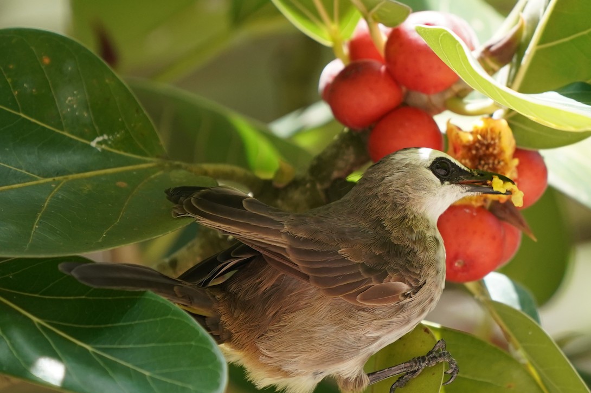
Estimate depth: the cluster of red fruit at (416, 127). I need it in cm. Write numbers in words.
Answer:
Thirty-three centimetres
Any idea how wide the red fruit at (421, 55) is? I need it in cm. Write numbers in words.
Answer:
Three centimetres
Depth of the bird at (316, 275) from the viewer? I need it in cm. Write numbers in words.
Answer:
Thirty-four centimetres
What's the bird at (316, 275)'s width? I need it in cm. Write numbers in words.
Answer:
Six centimetres
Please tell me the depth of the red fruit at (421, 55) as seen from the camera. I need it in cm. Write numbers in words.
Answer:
Thirty-three centimetres
